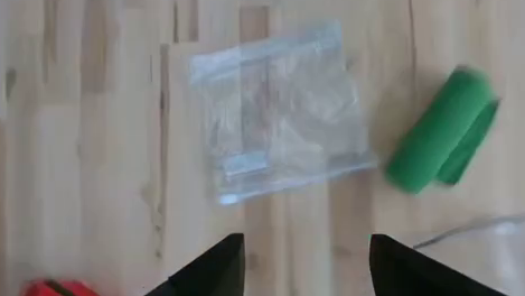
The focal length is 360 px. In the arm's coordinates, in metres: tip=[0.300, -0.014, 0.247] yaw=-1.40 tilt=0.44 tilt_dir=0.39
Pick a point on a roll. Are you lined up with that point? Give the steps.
Roll: pixel (440, 131)
Going straight down, the gripper lands at: (312, 224)
Gap right in the image: about 0.118 m
Gap up in the image: about 0.085 m
Image right, in the arm's axes = (cos(yaw), sin(yaw)) = (cos(-1.40), sin(-1.40)) = (0.170, -0.985)
Image up, in the arm's axes = (-sin(yaw), cos(yaw)) = (0.985, 0.170)
Move = gap right * image right + gap up * image up = 0.118 * (0.170, -0.985) + 0.085 * (0.985, 0.170) = (0.104, -0.102) m
Target = tip + move = (0.300, -0.014) + (0.104, -0.102) = (0.404, -0.116) m
Distance to move = sqrt(0.104^2 + (-0.102)^2) = 0.146 m
Lined up (within 0.02 m)? 0.146 >= 0.02, so no
